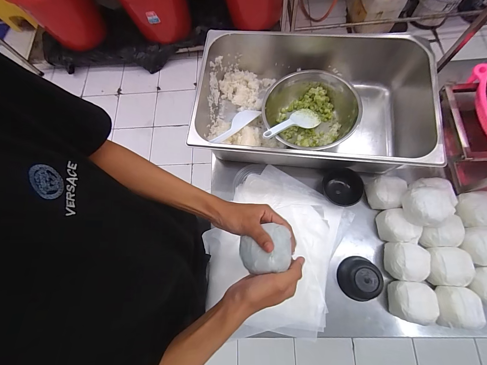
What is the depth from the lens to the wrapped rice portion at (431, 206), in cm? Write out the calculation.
Opposite edges: (401, 206), (454, 206)
Actual size across the view: about 11.2 cm
Apparent size = 454 - 401 = 53 px
Focal length: about 230 px
Distance from the camera = focal length * actual size / apparent size = 230 * 11.2 / 53 = 48.6 cm
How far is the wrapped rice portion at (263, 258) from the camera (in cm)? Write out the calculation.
Opposite edges: (239, 248), (291, 248)
Actual size across the view: about 7.8 cm
Apparent size = 291 - 239 = 52 px
Distance from the camera = focal length * actual size / apparent size = 230 * 7.8 / 52 = 34.5 cm
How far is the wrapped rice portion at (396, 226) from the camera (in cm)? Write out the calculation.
Opposite edges: (376, 227), (422, 227)
Actual size across the view: about 10.5 cm
Apparent size = 422 - 376 = 46 px
Distance from the camera = focal length * actual size / apparent size = 230 * 10.5 / 46 = 52.5 cm
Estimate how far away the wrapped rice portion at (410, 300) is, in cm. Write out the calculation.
Opposite edges: (387, 303), (438, 303)
Actual size across the view: about 10.5 cm
Apparent size = 438 - 387 = 51 px
Distance from the camera = focal length * actual size / apparent size = 230 * 10.5 / 51 = 47.4 cm
